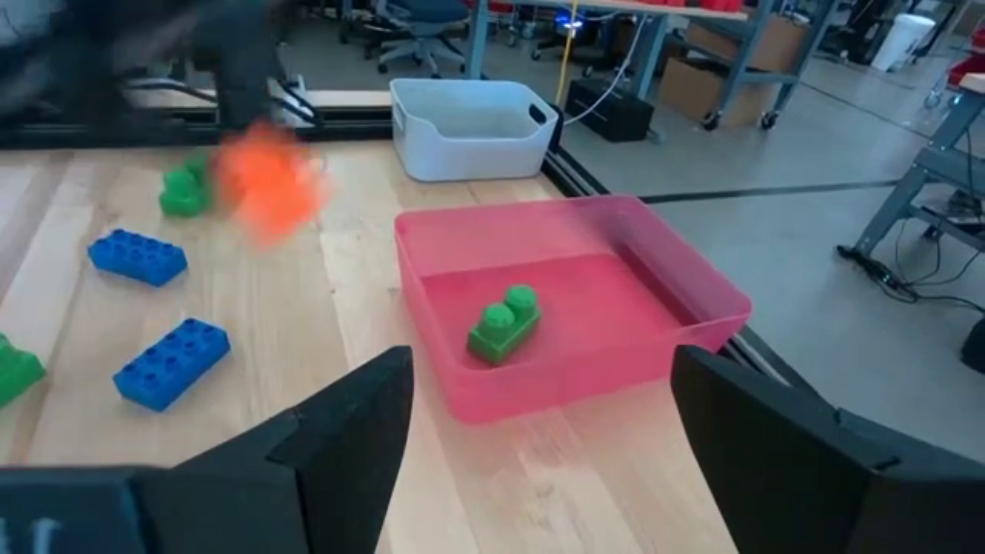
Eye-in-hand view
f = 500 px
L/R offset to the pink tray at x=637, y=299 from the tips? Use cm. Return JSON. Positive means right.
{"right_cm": 12.4}
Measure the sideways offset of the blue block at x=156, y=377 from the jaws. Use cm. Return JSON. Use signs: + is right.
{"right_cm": -21.8}
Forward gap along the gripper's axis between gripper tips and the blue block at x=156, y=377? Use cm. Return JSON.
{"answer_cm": 16.8}
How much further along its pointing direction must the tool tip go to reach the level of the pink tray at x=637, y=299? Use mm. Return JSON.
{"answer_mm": 337}
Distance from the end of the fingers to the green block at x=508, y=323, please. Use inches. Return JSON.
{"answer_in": 10.3}
